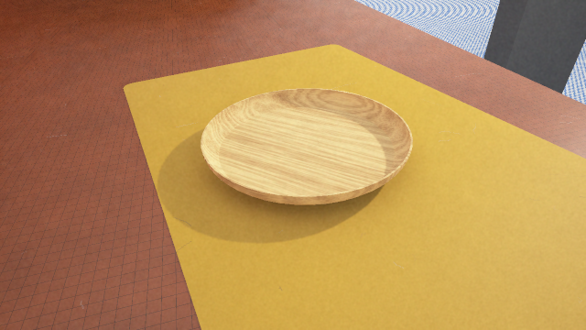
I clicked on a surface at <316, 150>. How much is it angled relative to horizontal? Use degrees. 0
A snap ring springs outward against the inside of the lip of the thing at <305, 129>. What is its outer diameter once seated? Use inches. 7.2
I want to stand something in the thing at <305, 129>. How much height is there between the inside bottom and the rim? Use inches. 0.7
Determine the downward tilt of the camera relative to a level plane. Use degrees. 35
